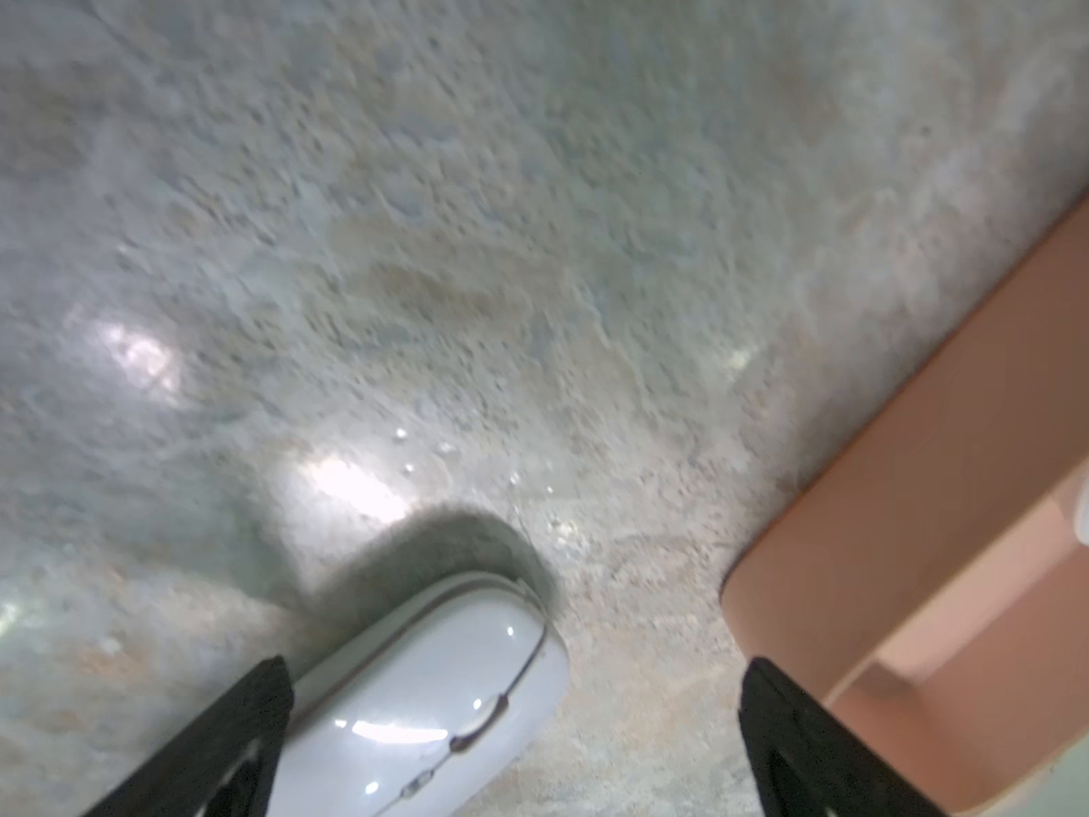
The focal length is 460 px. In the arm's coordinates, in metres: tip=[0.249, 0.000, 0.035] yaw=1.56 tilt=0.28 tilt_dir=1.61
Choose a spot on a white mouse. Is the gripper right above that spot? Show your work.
White mouse: at (437, 695)
Going straight down, the gripper lands at: (500, 631)
Gap right in the picture ≈ -0.015 m
Gap up in the picture ≈ -0.009 m
Picture right, in the arm's axes = (cos(yaw), sin(yaw)) = (cos(1.56), sin(1.56)) = (0.011, 1.000)
Picture up, in the arm's axes = (-sin(yaw), cos(yaw)) = (-1.000, 0.011)
Move = gap right · picture right + gap up · picture up = -0.015 · (0.011, 1.000) + (-0.009) · (-1.000, 0.011) = (0.009, -0.015) m
New position = tip + move = (0.249, 0.000) + (0.009, -0.015) = (0.258, -0.015) m
Distance to move = √(0.009² + (-0.015)²) = 0.017 m
Lined up (within 0.02 m)? 0.017 < 0.02, so yes
